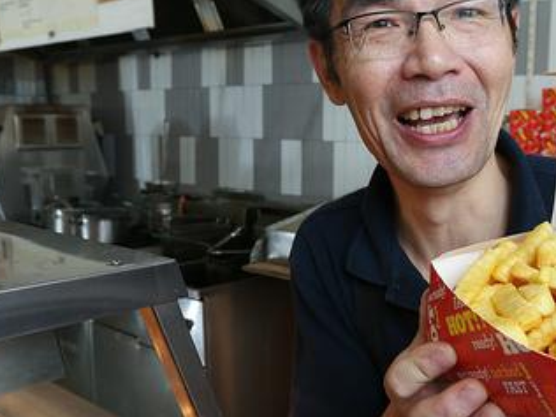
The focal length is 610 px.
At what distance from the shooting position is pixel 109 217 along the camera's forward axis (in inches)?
141

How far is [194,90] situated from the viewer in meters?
3.98

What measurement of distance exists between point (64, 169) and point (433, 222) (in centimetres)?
370

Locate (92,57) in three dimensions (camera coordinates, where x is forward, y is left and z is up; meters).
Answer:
(4.79, 1.39, 1.15)

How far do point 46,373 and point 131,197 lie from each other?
3.48m

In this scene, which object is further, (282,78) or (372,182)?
(282,78)

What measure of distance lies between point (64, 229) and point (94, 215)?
0.28m

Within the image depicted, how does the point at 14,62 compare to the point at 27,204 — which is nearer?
the point at 27,204

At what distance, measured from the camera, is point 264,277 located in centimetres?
278

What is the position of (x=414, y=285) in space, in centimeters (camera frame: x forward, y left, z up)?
(115, -26, -15)

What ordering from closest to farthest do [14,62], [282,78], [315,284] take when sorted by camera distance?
[315,284]
[282,78]
[14,62]

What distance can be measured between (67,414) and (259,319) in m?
1.29

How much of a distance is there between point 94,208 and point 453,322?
11.4 ft

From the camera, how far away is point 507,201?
122 cm

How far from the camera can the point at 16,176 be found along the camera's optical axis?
168 inches

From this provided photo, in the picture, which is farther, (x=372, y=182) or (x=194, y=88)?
(x=194, y=88)

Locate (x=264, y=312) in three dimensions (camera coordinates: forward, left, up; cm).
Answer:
(279, 5, -46)

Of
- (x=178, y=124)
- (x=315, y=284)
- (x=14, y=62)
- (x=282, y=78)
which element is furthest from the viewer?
(x=14, y=62)

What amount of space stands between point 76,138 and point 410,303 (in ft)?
12.3

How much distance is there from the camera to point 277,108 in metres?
3.43

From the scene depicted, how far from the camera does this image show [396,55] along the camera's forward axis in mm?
1012

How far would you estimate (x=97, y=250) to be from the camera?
1.21 m

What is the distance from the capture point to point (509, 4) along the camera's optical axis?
1106 millimetres
